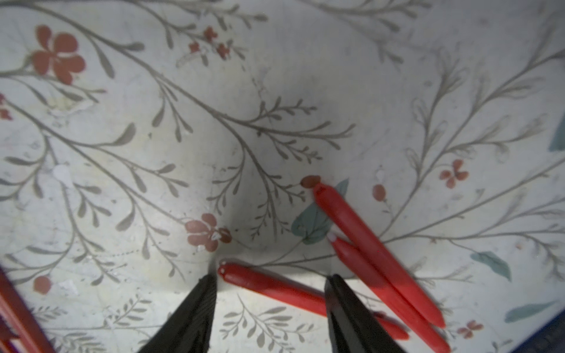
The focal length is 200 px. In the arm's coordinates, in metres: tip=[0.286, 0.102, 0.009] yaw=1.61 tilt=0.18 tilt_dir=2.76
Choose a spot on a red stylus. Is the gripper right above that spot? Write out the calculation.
Red stylus: pixel (330, 201)
Going straight down, the gripper lands at: (275, 283)
Offset right in the image ≈ 0.023 m
Offset up in the image ≈ 0.042 m
Image right, in the arm's axes = (cos(yaw), sin(yaw)) = (cos(1.61), sin(1.61)) = (-0.039, 0.999)
Image up, in the arm's axes = (-sin(yaw), cos(yaw)) = (-0.999, -0.039)
Move = offset right * image right + offset up * image up = 0.023 * (-0.039, 0.999) + 0.042 * (-0.999, -0.039) = (-0.043, 0.021) m
Target = tip + move = (0.286, 0.102) + (-0.043, 0.021) = (0.243, 0.123) m
Distance to move = sqrt((-0.043)^2 + 0.021^2) = 0.048 m
Lined up (within 0.02 m)? 0.048 >= 0.02, so no
